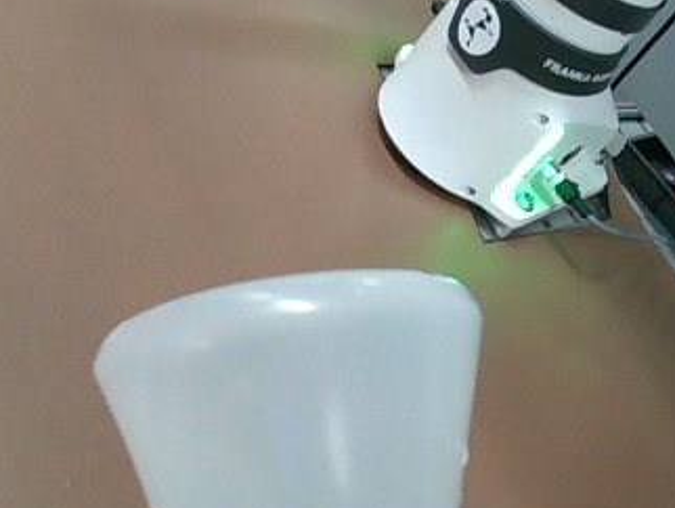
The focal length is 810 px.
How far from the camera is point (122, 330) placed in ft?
0.416

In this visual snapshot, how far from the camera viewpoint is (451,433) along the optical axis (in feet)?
0.411

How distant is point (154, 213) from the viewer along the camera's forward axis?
488 mm

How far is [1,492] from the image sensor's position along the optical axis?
0.356 meters

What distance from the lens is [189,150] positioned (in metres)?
0.532

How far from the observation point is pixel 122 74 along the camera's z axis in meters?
0.548

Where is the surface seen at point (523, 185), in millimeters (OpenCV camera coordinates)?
(139, -51, 602)

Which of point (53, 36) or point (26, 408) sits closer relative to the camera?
point (26, 408)

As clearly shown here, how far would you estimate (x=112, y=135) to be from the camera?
0.511m

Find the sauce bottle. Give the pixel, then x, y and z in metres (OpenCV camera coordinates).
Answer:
(292, 500), at (-0.006, 0.035, 0.114)

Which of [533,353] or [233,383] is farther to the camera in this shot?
[533,353]

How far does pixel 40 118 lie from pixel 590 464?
40.3cm

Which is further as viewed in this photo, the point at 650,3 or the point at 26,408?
the point at 650,3

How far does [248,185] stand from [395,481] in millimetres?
430

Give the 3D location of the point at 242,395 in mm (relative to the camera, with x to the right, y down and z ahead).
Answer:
(-13, 20, 115)

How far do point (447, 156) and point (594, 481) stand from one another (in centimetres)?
24.5

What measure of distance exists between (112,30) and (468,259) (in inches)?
11.62

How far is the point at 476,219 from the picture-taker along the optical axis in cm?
61.4
